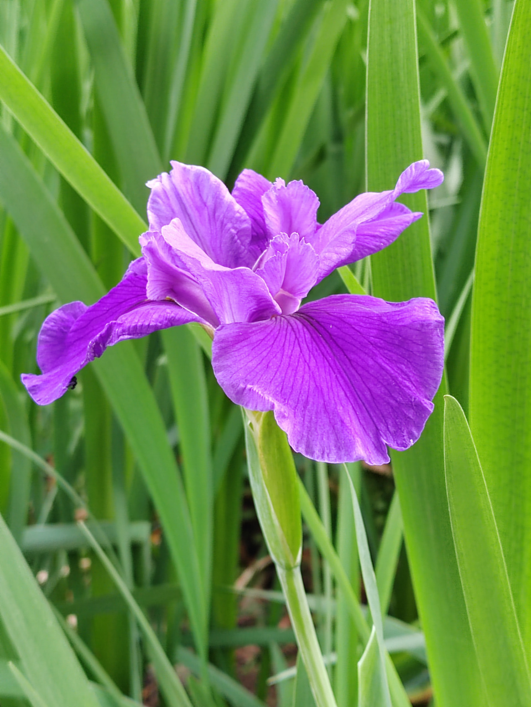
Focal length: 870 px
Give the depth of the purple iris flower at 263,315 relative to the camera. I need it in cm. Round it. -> Somewhere near 28 cm.
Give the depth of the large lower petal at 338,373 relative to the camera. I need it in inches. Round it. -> The depth is 10 in.
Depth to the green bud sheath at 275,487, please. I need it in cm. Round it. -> Looks like 28 cm.
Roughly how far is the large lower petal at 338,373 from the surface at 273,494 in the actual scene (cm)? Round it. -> Estimated: 5 cm.
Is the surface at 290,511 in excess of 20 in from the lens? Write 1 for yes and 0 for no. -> 0
